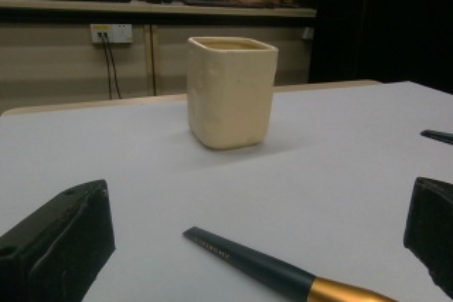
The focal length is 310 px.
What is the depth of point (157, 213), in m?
0.248
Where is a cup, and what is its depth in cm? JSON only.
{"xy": [232, 63], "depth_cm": 29.6}
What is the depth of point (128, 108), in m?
0.448
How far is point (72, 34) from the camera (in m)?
1.236
